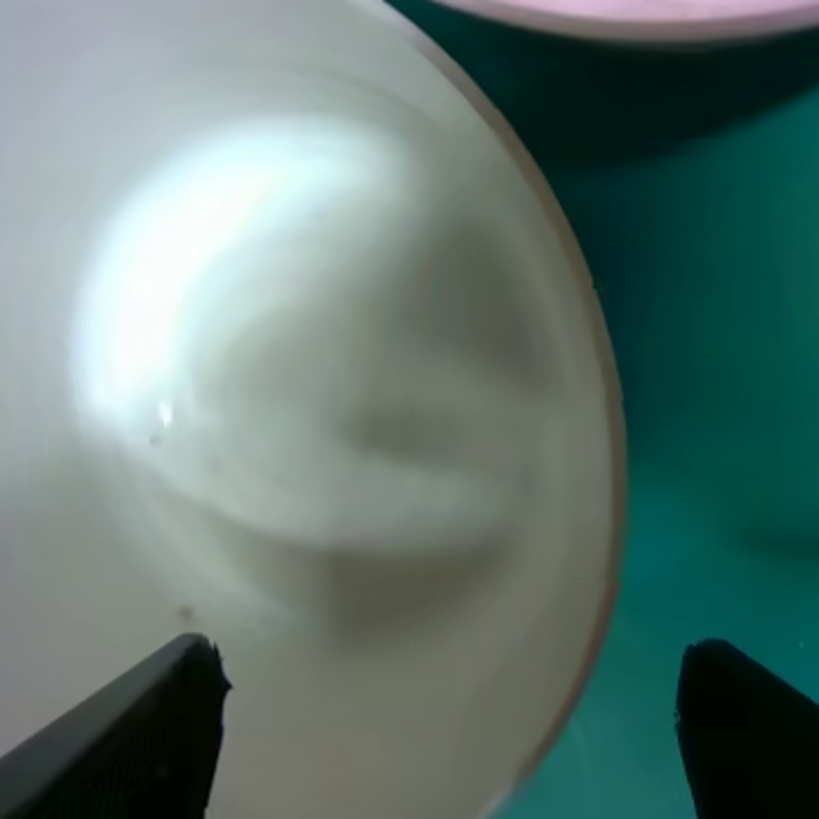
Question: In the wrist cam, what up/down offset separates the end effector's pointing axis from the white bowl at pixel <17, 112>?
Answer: 66 mm up.

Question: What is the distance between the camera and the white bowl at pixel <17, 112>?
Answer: 97 mm.

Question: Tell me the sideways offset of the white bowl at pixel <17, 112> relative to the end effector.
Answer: 57 mm to the left.

